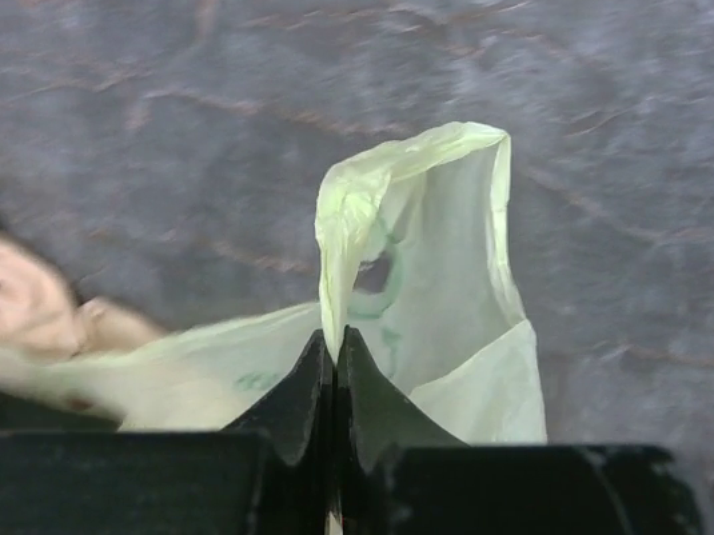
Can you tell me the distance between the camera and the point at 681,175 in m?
0.16

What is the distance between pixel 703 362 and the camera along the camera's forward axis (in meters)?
0.19

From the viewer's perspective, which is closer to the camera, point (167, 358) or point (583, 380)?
point (583, 380)

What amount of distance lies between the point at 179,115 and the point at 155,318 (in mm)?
124

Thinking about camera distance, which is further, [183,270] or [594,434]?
[183,270]

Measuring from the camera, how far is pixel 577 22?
0.516ft

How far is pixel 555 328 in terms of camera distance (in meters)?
0.20

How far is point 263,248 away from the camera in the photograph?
0.24 m

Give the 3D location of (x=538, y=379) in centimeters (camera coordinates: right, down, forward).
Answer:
(7.4, 4.6, 21.3)

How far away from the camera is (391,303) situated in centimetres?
23.0

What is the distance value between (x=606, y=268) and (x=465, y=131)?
70 millimetres

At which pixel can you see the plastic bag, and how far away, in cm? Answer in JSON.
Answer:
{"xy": [437, 258], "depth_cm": 21.3}

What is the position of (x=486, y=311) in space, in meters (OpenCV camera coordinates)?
(0.052, 0.018, 0.213)

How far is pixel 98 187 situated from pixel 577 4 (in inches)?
9.22

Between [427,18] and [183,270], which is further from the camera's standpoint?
[183,270]

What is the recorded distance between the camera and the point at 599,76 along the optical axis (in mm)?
161

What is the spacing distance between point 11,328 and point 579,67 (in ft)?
1.10

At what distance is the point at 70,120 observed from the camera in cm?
25.7
